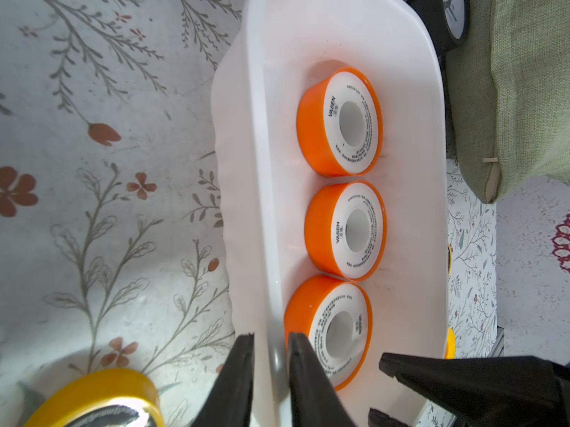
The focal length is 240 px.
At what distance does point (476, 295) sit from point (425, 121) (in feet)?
1.466

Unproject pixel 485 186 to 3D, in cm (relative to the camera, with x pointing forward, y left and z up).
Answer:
(26.8, -21.8, 2.7)

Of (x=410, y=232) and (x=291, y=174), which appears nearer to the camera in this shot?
(x=291, y=174)

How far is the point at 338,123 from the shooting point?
156 mm

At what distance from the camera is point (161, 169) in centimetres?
11.7

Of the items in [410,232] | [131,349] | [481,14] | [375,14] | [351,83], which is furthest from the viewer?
[481,14]

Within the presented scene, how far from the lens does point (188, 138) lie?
0.124 m

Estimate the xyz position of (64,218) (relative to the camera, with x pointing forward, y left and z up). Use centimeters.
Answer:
(9.6, 9.1, -0.2)

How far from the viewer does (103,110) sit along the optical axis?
103 mm

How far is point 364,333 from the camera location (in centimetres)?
19.5

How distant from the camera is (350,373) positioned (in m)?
0.188

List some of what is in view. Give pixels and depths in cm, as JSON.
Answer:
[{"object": "white storage box", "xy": [423, 110], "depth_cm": 17.3}]

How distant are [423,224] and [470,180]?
0.516 ft

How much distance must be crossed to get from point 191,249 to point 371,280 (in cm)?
16.0

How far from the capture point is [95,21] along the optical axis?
0.100m

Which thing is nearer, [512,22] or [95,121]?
[95,121]

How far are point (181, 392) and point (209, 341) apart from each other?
0.087ft

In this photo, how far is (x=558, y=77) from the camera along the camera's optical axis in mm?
226
